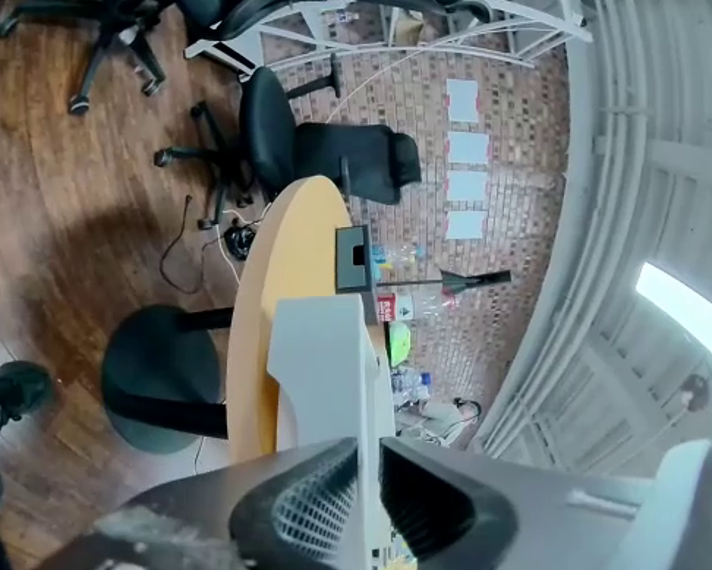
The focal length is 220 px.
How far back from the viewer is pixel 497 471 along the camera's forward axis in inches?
1.86

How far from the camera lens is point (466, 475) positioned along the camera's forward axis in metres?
0.048

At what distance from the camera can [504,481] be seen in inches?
1.60

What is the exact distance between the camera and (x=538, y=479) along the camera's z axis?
36 millimetres
